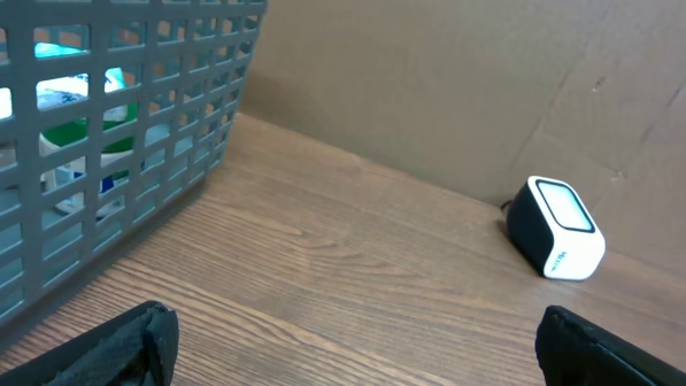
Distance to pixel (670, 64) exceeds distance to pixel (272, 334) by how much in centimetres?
Roughly 19.4 cm.
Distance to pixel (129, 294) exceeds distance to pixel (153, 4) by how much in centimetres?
Roughly 9.0 cm.
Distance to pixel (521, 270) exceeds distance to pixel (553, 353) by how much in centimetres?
Roughly 38.4 cm.
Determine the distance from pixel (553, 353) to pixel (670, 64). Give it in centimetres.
Roughly 59.3 cm.
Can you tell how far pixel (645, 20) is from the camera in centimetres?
Roughly 46.9 cm.
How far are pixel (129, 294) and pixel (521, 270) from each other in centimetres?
Roughly 43.3 cm.
